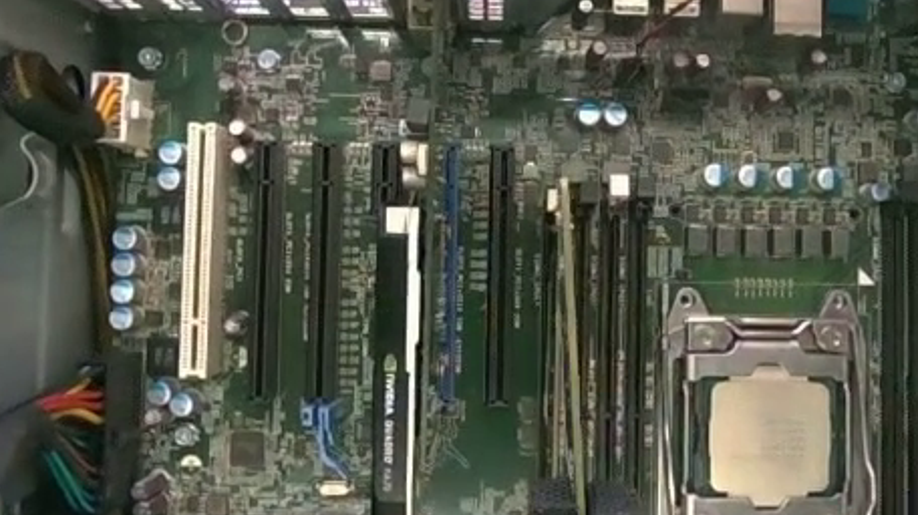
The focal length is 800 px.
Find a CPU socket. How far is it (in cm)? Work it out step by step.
Pixel: (761, 399)
Edges: (658, 430), (866, 432)
Size in the image = √((866 - 658)² + (432 - 430)²) = 208 px
Actual size ≈ 7.5 cm
Distance = focal length · actual size / size in the image = 800 · 7.5 / 208 = 28.8 cm
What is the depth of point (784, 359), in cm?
28.2
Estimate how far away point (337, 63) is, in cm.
28.6
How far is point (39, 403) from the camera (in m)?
0.227
